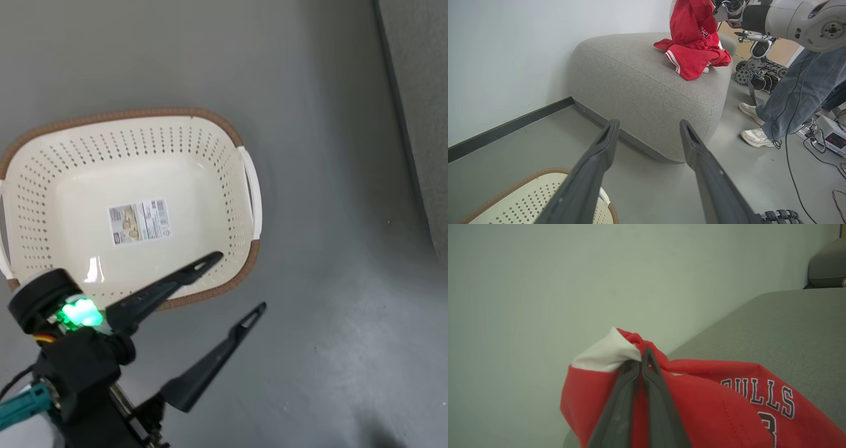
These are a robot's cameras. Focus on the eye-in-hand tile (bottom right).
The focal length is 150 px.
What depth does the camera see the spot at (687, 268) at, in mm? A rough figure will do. 479 millimeters
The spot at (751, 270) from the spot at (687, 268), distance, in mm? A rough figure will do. 343 millimeters
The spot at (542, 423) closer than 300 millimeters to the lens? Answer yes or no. no
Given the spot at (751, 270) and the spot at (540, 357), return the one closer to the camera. the spot at (540, 357)
